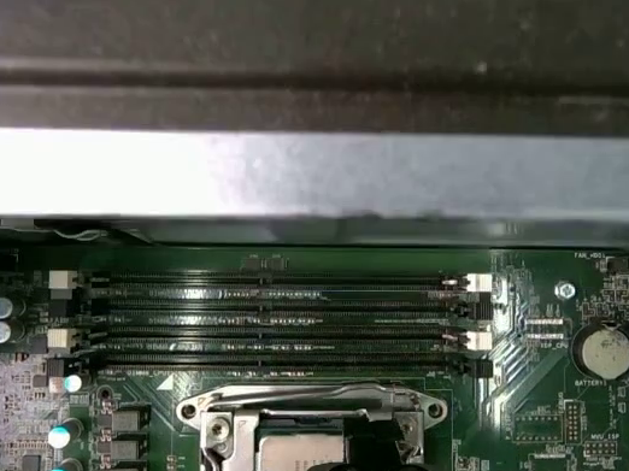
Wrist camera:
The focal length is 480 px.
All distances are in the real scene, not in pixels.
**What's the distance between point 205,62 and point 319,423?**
16.2 cm

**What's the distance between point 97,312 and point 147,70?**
16.3 cm

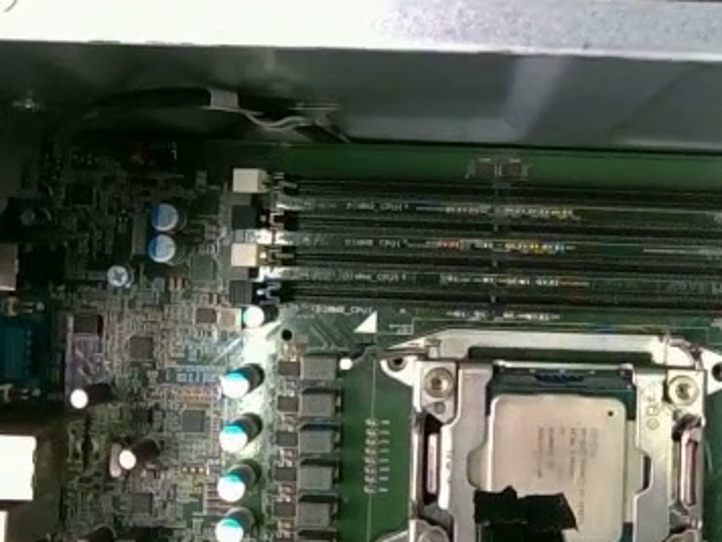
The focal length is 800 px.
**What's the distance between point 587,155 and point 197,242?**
11.6 cm

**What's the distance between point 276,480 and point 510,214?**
10.2 cm

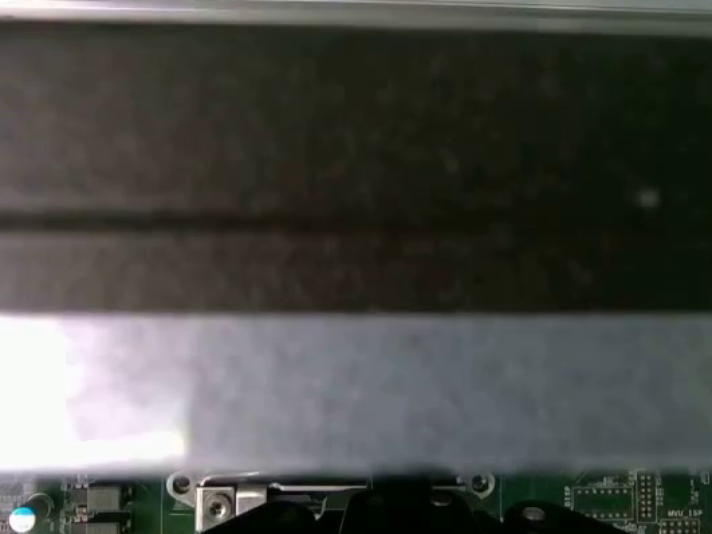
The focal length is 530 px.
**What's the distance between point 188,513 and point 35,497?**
4.7 cm

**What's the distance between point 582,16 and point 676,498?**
17.5 cm

